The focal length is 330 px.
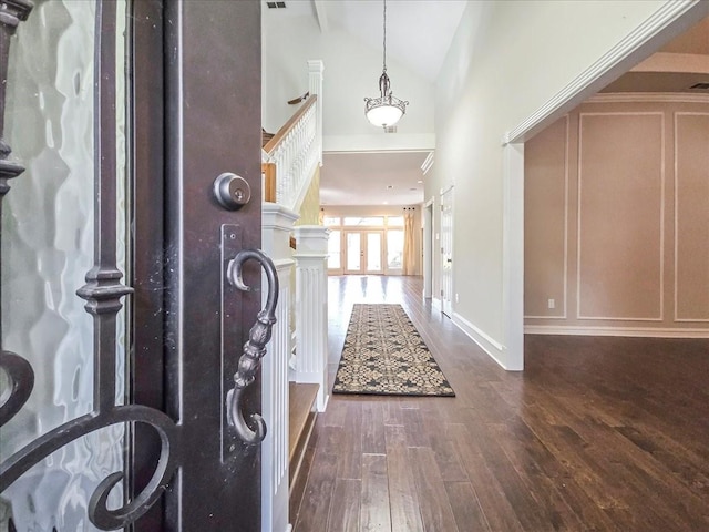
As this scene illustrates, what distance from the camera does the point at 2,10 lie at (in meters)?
0.26

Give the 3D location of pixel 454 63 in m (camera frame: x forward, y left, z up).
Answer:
(4.81, -1.48, 2.99)

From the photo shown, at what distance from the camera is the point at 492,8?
342cm

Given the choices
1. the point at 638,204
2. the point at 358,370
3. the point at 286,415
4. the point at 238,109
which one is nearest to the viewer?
the point at 238,109

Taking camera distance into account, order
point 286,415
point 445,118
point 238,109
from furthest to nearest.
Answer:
1. point 445,118
2. point 286,415
3. point 238,109

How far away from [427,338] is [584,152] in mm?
3118

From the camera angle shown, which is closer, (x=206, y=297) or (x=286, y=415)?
(x=206, y=297)

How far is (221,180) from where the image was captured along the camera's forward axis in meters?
0.40

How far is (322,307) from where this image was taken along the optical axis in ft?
7.18

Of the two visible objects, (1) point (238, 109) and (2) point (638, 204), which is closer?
(1) point (238, 109)

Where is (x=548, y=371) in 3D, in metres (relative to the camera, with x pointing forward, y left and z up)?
(2.95, -1.76, -0.96)

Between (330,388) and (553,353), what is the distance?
2.52 meters

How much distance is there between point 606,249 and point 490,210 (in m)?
2.01

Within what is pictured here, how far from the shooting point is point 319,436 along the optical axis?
1.92 meters

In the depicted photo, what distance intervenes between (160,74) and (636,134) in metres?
5.51

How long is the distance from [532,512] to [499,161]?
113 inches

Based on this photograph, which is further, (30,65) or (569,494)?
(569,494)

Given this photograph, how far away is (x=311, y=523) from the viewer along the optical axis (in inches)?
52.2

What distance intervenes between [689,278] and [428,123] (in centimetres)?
456

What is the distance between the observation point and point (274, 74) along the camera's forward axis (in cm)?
601

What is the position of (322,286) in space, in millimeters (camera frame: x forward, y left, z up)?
(2186, 212, -138)

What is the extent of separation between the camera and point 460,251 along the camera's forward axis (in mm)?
4547

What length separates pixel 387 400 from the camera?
2.38m
